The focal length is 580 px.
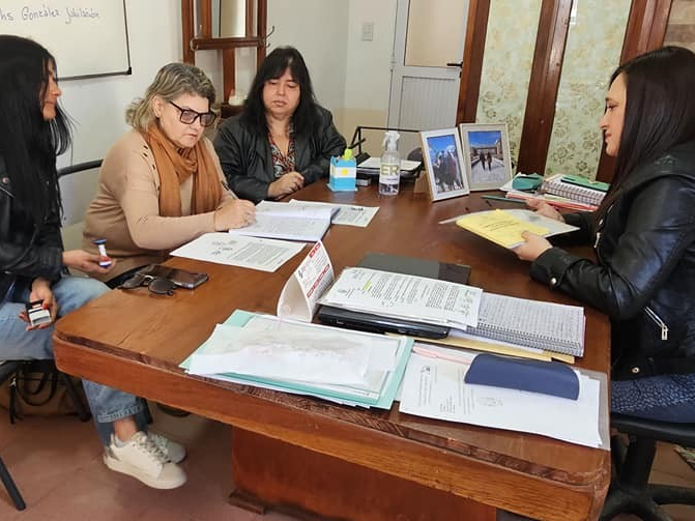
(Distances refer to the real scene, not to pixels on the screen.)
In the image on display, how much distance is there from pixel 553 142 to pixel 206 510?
8.07 feet

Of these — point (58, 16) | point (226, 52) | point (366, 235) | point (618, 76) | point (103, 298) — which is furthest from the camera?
point (226, 52)

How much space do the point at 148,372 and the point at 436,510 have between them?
2.45ft

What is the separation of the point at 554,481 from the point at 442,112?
157 inches

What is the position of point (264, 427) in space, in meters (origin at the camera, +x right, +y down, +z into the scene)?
(-0.13, 0.25, 0.87)

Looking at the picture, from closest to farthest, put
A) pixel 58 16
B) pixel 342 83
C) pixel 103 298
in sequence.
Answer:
pixel 103 298
pixel 58 16
pixel 342 83

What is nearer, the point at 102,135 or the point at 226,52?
the point at 102,135

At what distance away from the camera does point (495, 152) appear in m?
2.17

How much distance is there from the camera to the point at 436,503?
1.30m

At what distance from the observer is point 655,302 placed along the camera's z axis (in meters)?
1.21

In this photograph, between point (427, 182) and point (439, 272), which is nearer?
point (439, 272)

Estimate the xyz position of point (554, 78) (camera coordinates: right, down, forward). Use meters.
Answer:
(1.02, -0.90, 2.94)

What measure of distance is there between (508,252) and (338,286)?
1.82 feet

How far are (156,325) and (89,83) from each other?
58.7 inches

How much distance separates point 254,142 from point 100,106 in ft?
1.98

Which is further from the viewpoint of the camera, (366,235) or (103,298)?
(366,235)

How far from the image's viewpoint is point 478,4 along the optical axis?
2940mm

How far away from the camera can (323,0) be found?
12.9 feet

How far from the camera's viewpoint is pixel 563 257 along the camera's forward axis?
1.24 meters

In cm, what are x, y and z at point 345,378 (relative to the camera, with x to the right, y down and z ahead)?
(0, 17, 83)

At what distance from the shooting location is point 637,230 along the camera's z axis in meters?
1.13

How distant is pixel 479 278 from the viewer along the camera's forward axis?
1.29m

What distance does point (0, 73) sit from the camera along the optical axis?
1334 mm
